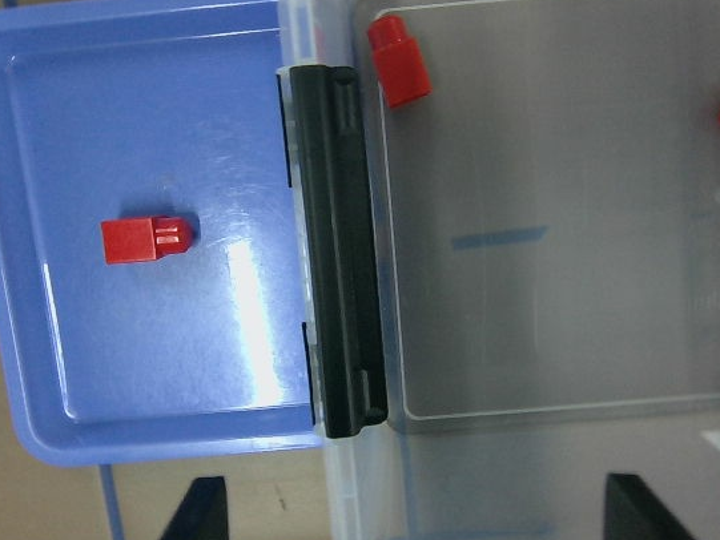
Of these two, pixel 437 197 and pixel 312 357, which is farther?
pixel 437 197

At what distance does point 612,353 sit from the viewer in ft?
1.552

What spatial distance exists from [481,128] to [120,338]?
31.7 centimetres

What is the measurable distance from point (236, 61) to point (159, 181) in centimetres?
10.5

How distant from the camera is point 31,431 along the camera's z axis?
46.5 centimetres

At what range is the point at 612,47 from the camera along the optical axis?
1.430ft

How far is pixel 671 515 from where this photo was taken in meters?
0.123

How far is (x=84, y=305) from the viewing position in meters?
0.476

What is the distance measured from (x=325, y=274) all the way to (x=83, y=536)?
1.205ft

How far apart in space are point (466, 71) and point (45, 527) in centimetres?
48.9

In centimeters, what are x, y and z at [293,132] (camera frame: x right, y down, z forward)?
(-3.2, -6.6, 29.4)

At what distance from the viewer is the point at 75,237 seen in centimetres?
46.8

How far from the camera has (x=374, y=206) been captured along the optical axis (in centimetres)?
45.8

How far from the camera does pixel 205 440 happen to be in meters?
0.469

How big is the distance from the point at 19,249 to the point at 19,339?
0.218 ft

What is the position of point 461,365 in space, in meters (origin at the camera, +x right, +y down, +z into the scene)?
(0.078, 0.074, 0.477)

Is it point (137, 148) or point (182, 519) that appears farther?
point (137, 148)

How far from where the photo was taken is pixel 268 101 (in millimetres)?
450

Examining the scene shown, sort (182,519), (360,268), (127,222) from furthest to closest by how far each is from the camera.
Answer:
(127,222) > (360,268) > (182,519)

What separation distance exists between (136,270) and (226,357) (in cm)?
9.5

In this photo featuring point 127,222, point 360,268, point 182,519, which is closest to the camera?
point 182,519

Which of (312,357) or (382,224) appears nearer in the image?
(312,357)

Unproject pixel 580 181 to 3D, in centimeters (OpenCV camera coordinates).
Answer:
(16.4, -6.6, 45.2)
